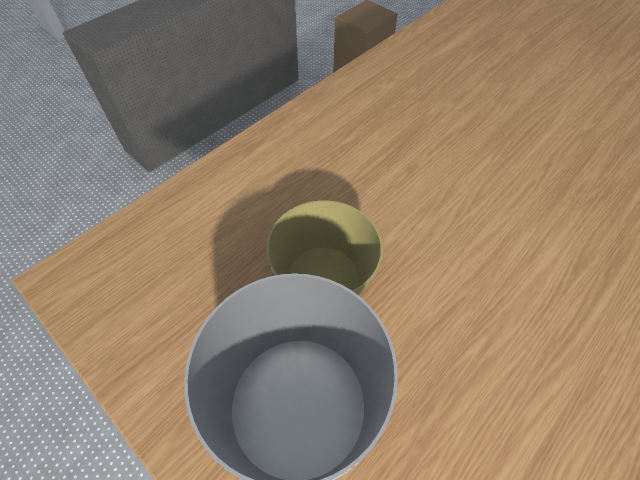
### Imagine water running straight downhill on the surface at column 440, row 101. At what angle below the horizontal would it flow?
0°

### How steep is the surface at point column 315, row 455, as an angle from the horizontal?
0°

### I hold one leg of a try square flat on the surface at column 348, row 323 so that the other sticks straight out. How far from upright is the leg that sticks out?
86°

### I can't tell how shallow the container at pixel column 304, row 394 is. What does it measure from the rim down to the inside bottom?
0.11 meters

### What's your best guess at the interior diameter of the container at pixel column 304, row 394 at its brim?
0.12 meters

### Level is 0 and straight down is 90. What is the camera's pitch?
56°

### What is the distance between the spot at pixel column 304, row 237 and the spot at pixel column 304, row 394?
0.15 meters

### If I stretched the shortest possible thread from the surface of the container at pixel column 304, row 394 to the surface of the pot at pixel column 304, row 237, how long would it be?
0.01 meters

